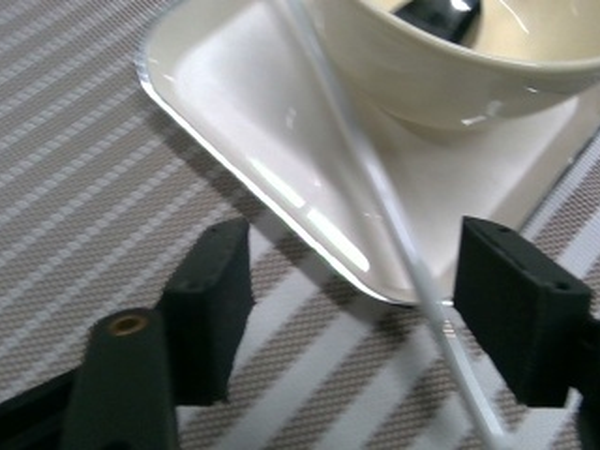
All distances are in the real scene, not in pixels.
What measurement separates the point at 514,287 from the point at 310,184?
0.09 metres

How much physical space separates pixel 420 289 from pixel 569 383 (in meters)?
0.07

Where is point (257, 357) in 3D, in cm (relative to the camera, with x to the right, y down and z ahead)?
(-1.4, 4.4, 13.5)

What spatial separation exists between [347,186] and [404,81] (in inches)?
1.86

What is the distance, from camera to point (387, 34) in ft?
0.33

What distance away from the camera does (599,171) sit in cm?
15.9

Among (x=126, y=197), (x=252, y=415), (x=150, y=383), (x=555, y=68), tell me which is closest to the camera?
(x=150, y=383)

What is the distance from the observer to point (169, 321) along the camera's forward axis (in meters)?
0.07

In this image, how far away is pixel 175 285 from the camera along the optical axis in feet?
0.24

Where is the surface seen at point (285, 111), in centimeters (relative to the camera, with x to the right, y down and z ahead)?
(-0.5, -4.5, 16.1)

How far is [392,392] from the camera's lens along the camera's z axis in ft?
0.43

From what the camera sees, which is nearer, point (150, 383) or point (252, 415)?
point (150, 383)

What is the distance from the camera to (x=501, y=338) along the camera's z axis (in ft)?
0.27

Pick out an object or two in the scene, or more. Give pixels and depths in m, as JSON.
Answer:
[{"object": "straw", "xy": [409, 254], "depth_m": 0.145}, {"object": "plate", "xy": [231, 85], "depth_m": 0.164}, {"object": "bowl", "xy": [445, 75], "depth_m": 0.104}]

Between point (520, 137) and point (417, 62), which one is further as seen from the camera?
point (520, 137)

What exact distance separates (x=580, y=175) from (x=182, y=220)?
15.6 centimetres

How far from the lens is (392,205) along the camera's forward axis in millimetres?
151

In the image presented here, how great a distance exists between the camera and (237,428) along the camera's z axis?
0.13 meters
